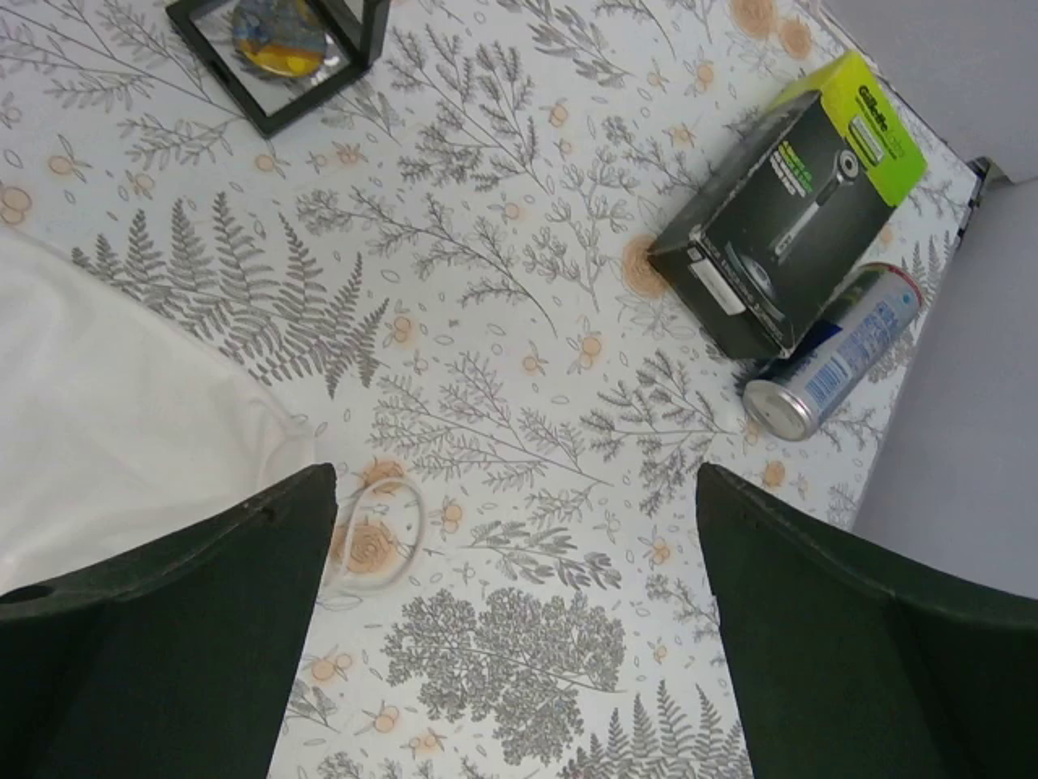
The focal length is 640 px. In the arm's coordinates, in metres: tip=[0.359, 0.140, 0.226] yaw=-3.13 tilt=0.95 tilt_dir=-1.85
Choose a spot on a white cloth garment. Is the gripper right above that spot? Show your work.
White cloth garment: pixel (138, 434)
Spot straight below the gripper: (375, 438)
Error right in the image ≈ -0.112 m
Error up in the image ≈ 0.003 m
Image right, in the arm's axes = (cos(yaw), sin(yaw)) = (cos(-3.13), sin(-3.13)) = (-1.000, -0.012)
Image up, in the arm's axes = (-sin(yaw), cos(yaw)) = (0.012, -1.000)
Move = error right × image right + error up × image up = -0.112 × (-1.000, -0.012) + 0.003 × (0.012, -1.000) = (0.112, -0.002) m
New position = tip + move = (0.359, 0.140) + (0.112, -0.002) = (0.471, 0.138) m
Length of the move = √(0.112² + (-0.002)²) = 0.112 m
Lined up (within 0.02 m)? 0.112 ≥ 0.02, so no
